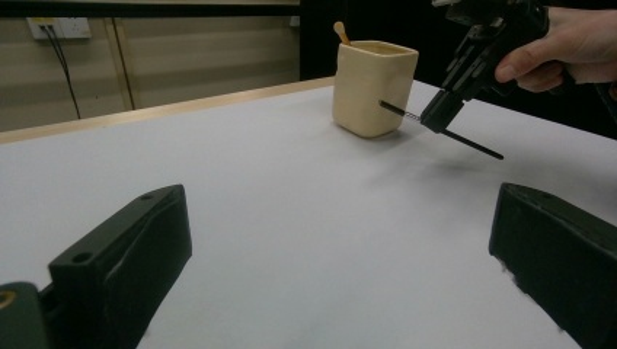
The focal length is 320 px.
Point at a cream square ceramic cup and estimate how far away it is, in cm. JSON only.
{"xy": [376, 69], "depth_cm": 37.1}
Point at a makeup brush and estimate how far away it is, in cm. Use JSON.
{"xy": [344, 39], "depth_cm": 40.0}
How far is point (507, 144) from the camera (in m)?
0.443
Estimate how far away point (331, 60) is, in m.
1.352
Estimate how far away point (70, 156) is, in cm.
33.2
